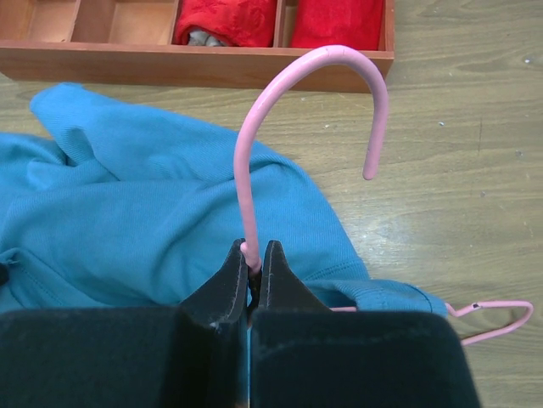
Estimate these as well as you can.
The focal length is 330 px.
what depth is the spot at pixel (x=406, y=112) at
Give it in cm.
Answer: 29.0
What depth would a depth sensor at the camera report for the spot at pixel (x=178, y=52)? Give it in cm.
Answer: 25.8
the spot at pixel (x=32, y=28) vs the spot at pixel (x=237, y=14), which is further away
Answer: spot at pixel (x=32, y=28)
